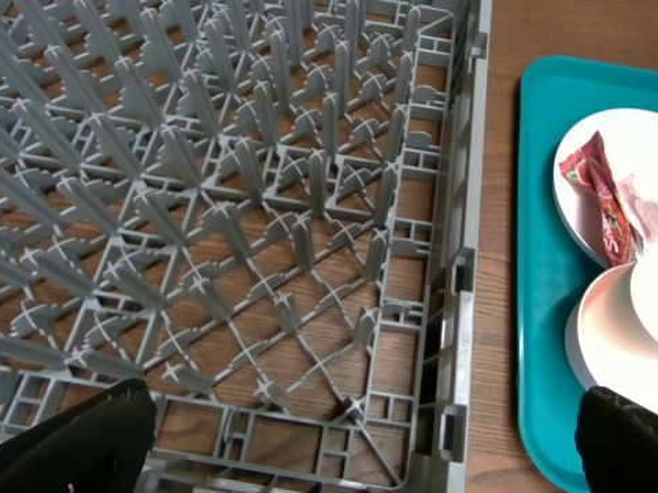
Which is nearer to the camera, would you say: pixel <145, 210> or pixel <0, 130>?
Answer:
Pixel <145, 210>
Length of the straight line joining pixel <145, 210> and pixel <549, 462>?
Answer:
About 335 mm
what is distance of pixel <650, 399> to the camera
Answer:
About 281 mm
